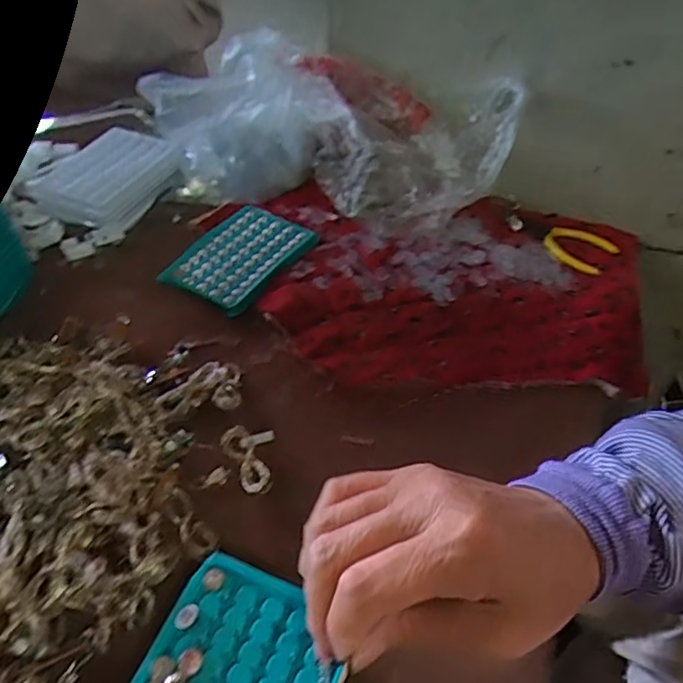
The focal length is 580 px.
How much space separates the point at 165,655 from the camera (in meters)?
0.289

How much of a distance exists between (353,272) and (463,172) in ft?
0.454

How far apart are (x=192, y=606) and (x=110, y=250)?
1.196ft

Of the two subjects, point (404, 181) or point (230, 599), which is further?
point (404, 181)

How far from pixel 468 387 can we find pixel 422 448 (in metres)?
0.059

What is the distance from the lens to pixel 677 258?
591 mm

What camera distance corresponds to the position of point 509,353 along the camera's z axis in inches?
18.29

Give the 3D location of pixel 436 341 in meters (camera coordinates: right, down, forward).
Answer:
(0.077, 0.000, 0.469)

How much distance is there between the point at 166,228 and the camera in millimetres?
584

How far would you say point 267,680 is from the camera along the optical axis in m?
0.289

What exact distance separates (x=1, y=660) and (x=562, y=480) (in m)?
0.302

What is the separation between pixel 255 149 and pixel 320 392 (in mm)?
290

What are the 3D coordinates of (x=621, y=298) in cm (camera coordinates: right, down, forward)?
(25.3, -3.9, 52.4)

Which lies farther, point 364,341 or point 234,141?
point 234,141

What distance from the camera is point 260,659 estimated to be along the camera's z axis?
0.295 m

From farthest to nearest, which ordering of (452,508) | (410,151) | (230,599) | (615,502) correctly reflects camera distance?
(410,151), (230,599), (615,502), (452,508)

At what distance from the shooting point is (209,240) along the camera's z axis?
559 mm

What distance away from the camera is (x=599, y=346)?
0.473m

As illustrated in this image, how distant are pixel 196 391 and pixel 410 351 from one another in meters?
0.167

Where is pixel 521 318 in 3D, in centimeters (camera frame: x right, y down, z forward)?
(15.5, -2.0, 49.9)

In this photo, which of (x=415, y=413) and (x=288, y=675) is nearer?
(x=288, y=675)

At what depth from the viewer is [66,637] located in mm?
322

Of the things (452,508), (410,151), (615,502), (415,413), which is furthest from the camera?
(410,151)
